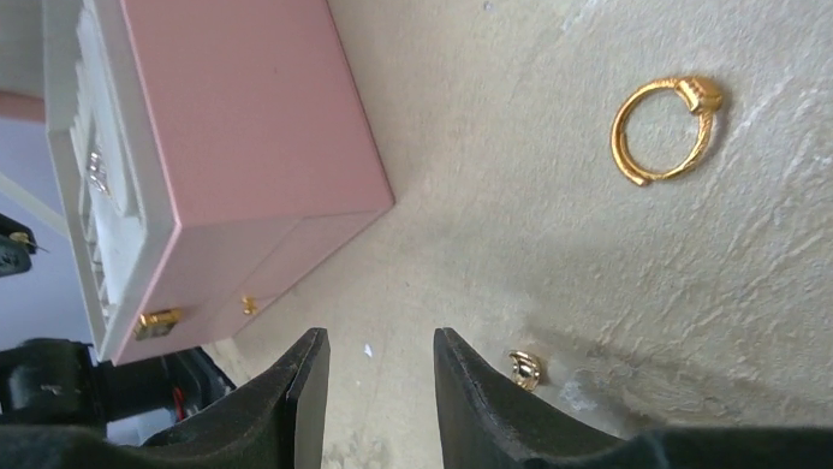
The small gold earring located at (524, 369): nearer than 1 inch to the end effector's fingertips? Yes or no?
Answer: No
